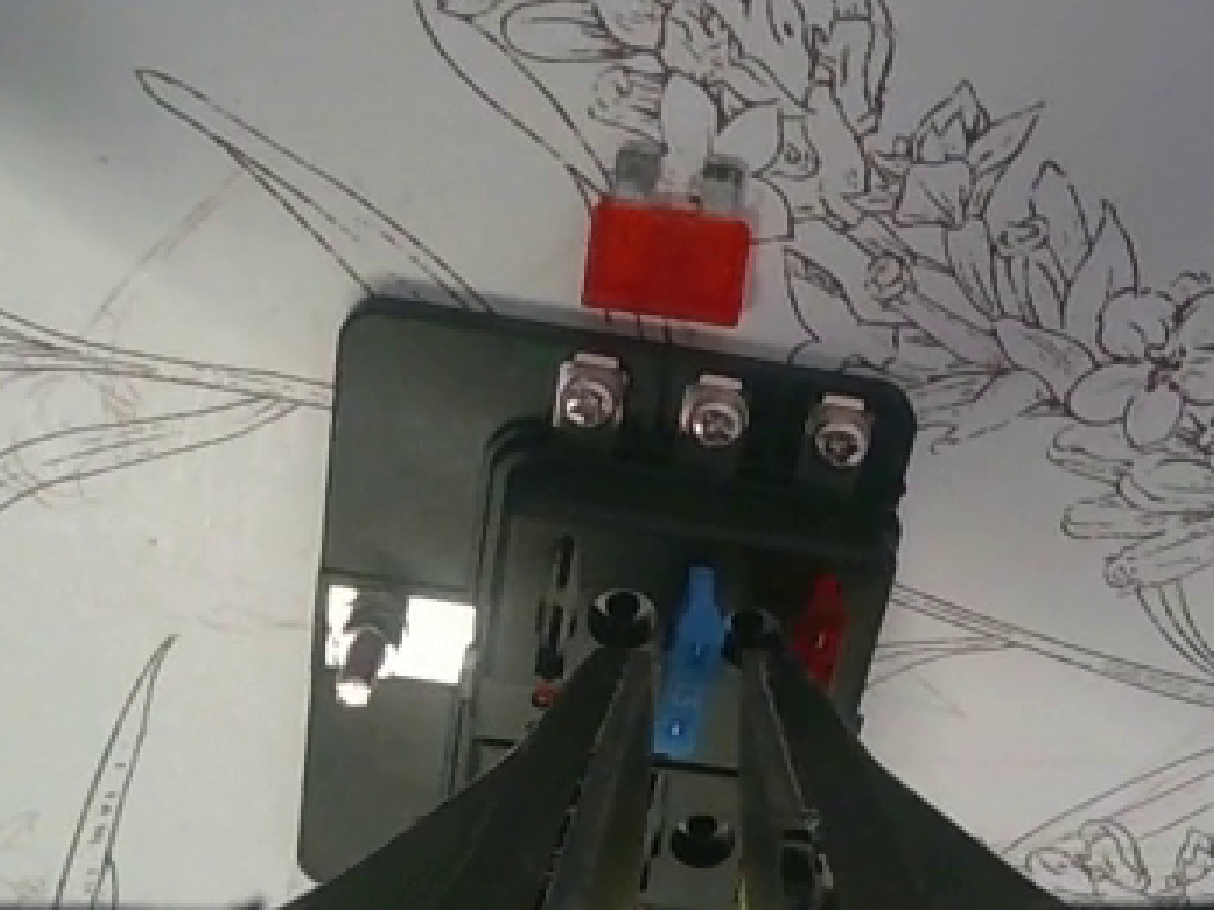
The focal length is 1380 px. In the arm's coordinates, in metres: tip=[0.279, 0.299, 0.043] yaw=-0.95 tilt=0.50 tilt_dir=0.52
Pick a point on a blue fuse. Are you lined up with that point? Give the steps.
Blue fuse: at (697, 631)
Going straight down, the gripper lands at: (660, 644)
Gap right in the image ≈ 0.005 m
Gap up in the image ≈ 0.002 m
Image right, in the arm's axes = (cos(yaw), sin(yaw)) = (cos(-0.95), sin(-0.95)) = (0.582, -0.813)
Image up, in the arm's axes = (-sin(yaw), cos(yaw)) = (0.813, 0.582)
Move = gap right * image right + gap up * image up = 0.005 * (0.582, -0.813) + 0.002 * (0.813, 0.582) = (0.005, -0.003) m
New position = tip + move = (0.279, 0.299) + (0.005, -0.003) = (0.284, 0.296) m
Length of the move = sqrt(0.005^2 + (-0.003)^2) = 0.006 m
Lined up (within 0.02 m)? 0.006 < 0.02, so yes
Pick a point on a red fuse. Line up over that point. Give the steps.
Red fuse: at (659, 257)
Going straight down, the gripper lands at: (660, 644)
Gap right in the image ≈ 0.000 m
Gap up in the image ≈ 0.040 m
Image right, in the arm's axes = (cos(yaw), sin(yaw)) = (cos(-0.95), sin(-0.95)) = (0.582, -0.813)
Image up, in the arm's axes = (-sin(yaw), cos(yaw)) = (0.813, 0.582)
Move = gap right * image right + gap up * image up = 0.000 * (0.582, -0.813) + 0.040 * (0.813, 0.582) = (0.033, 0.023) m
New position = tip + move = (0.279, 0.299) + (0.033, 0.023) = (0.312, 0.322) m
Length of the move = sqrt(0.033^2 + 0.023^2) = 0.040 m
Lined up to begin with (within 0.02 m)? 0.040 >= 0.02, so no
